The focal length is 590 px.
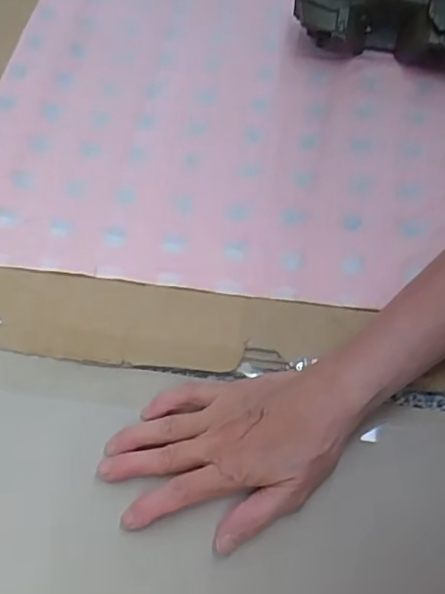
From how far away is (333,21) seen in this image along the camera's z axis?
1.773 ft

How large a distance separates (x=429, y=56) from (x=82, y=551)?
1.651 ft

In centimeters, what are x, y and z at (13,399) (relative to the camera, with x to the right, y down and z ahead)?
(-14.5, 7.2, 41.6)

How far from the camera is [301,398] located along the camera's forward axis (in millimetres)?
364

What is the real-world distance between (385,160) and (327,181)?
5.5 cm

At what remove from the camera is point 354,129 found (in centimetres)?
52.5

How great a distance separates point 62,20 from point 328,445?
0.49m

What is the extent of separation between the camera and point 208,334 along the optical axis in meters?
0.43

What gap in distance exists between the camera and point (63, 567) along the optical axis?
0.37m

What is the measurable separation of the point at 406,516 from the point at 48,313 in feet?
0.96

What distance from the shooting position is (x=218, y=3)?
24.28 inches

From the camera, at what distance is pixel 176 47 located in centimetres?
59.9

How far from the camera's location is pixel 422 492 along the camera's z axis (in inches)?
15.30

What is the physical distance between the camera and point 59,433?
0.40 meters

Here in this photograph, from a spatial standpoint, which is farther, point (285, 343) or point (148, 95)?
point (148, 95)

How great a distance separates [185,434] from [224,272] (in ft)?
0.43

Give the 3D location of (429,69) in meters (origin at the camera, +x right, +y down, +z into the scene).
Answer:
(0.191, -0.207, 0.556)

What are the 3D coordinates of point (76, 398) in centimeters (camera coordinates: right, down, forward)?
(-10.1, 7.1, 41.5)

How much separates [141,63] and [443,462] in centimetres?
44.7

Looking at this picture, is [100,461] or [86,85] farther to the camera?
[86,85]

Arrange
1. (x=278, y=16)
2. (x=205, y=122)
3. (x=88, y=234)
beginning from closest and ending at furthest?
1. (x=88, y=234)
2. (x=205, y=122)
3. (x=278, y=16)

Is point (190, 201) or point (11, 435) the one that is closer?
point (11, 435)

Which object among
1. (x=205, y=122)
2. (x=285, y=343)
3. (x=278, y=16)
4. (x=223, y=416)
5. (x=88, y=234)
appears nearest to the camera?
(x=223, y=416)
